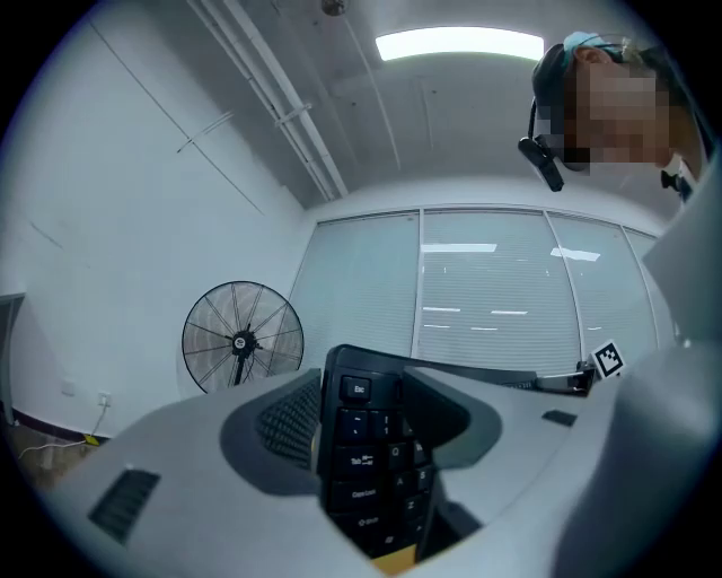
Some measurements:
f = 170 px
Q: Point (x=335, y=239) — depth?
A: That's 1335 mm.
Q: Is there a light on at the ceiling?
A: Yes, a bright ceiling light is on.
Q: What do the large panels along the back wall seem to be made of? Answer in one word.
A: Glass
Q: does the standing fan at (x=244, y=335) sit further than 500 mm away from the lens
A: Yes.
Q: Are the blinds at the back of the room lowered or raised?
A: They are lowered.
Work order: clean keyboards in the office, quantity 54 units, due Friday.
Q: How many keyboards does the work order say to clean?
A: 54 units
